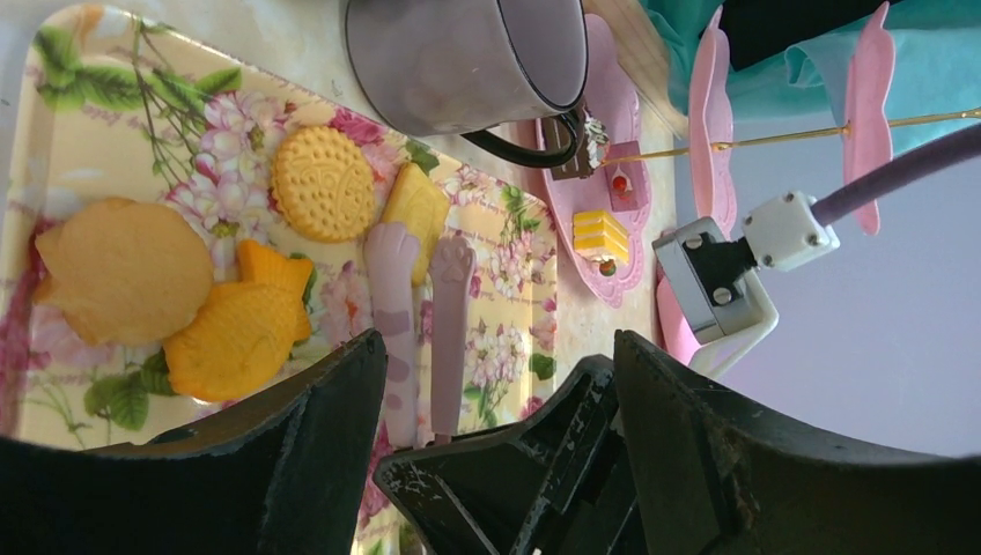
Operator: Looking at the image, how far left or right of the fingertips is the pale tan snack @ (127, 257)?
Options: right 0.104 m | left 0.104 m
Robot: left 0.104 m
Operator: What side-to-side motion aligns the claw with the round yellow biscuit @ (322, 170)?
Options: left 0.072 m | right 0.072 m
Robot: left 0.072 m
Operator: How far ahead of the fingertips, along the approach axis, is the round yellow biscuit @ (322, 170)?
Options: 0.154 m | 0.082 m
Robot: 0.082 m
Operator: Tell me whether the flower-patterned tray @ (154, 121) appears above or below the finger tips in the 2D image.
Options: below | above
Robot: above
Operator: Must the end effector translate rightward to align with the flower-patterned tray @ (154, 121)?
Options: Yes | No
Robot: No
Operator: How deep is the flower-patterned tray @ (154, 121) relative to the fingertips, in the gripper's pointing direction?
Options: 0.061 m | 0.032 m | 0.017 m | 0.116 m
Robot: 0.061 m
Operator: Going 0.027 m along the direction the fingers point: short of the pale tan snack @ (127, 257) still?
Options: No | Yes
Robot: No
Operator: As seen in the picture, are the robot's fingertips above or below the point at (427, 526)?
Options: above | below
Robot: above
